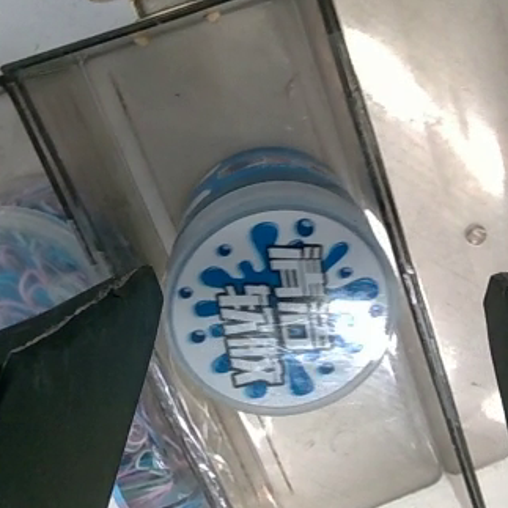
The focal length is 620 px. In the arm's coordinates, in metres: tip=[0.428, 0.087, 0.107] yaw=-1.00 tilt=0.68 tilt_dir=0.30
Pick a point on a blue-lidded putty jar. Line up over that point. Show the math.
Blue-lidded putty jar: at (279, 283)
Spot straight below the gripper: (310, 265)
Offset right in the image: about -0.009 m
Offset up in the image: about -0.005 m
Image right, in the arm's axes = (cos(yaw), sin(yaw)) = (cos(-1.00), sin(-1.00)) = (0.540, -0.841)
Image up, in the arm's axes = (-sin(yaw), cos(yaw)) = (0.841, 0.540)
Move = offset right * image right + offset up * image up = -0.009 * (0.540, -0.841) + (-0.005) * (0.841, 0.540) = (-0.009, 0.005) m
Goal = tip + move = (0.428, 0.087) + (-0.009, 0.005) = (0.419, 0.092) m
Length of the move = sqrt((-0.009)^2 + 0.005^2) = 0.010 m
Lined up before moving (within 0.02 m)? 0.010 < 0.02, so yes
